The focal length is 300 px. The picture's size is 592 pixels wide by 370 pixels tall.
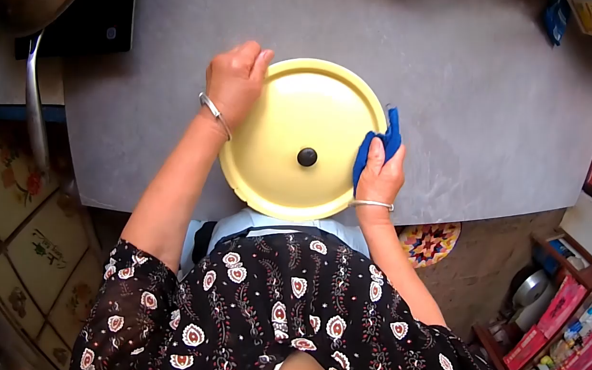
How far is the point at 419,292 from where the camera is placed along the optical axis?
1.199ft

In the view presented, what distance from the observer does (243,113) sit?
1.080 feet

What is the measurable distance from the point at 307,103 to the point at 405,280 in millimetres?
269

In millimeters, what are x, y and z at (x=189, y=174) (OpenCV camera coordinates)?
(-115, -10, 308)

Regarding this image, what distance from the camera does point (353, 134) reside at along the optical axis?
0.39 meters

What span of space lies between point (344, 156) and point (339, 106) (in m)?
0.07

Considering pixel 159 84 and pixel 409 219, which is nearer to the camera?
pixel 159 84

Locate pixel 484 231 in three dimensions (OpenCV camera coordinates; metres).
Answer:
(1.295, 0.364, 1.740)

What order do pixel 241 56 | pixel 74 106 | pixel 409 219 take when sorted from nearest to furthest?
pixel 241 56, pixel 74 106, pixel 409 219

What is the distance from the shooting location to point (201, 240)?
18.12 inches

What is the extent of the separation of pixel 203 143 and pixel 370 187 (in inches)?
8.55

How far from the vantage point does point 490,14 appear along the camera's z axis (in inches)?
16.75

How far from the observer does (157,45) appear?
411mm

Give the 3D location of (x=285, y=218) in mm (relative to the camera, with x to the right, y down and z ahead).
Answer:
(-15, 51, 448)

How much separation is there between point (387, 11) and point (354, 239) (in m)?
0.38

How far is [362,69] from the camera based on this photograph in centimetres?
45.8

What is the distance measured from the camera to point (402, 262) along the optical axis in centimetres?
37.3

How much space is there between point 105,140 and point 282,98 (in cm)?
37.2

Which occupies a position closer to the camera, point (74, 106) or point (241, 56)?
point (241, 56)

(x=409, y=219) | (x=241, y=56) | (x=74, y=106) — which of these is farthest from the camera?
(x=409, y=219)

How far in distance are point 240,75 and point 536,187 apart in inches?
33.35

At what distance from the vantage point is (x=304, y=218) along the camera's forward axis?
447mm
